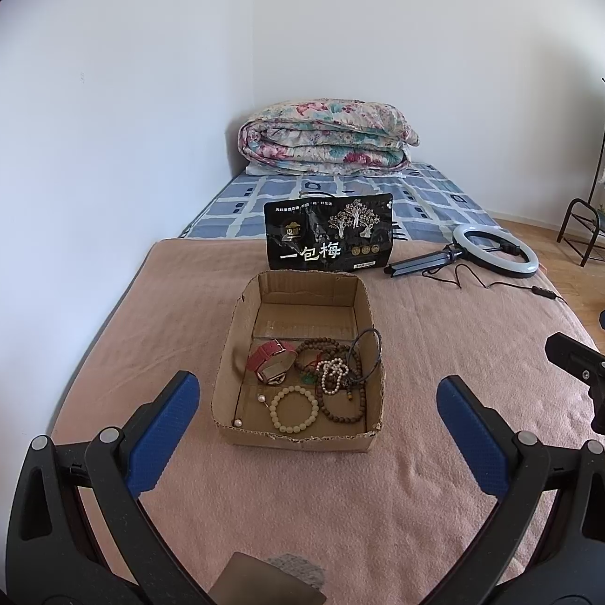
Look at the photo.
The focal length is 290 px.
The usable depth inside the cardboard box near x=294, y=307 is 6 cm.
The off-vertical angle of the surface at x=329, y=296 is 8 degrees.
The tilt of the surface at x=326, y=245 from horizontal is 75 degrees.
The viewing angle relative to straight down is 49 degrees.
